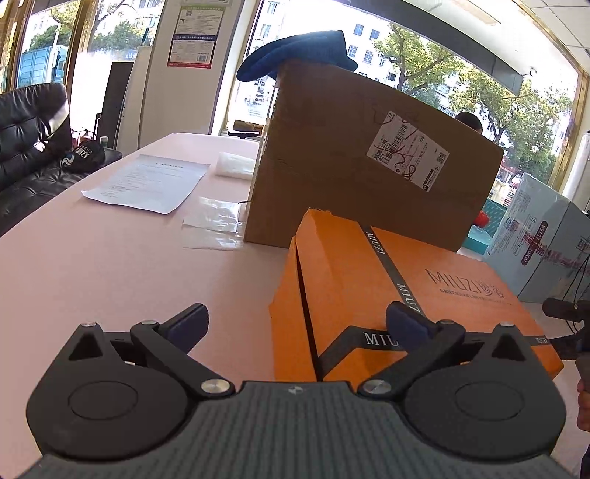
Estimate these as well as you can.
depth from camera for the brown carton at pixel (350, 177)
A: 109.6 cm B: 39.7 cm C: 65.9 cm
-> B: 39.7 cm
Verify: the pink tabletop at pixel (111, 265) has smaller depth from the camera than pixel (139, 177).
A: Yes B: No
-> A: Yes
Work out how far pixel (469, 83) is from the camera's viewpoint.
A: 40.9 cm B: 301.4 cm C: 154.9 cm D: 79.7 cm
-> B: 301.4 cm
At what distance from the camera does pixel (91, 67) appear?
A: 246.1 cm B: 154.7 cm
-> B: 154.7 cm
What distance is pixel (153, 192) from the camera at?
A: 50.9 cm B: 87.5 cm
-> A: 50.9 cm
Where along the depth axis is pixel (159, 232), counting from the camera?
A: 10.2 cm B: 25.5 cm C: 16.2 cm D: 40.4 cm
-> D: 40.4 cm
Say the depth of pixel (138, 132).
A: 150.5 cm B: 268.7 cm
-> A: 150.5 cm
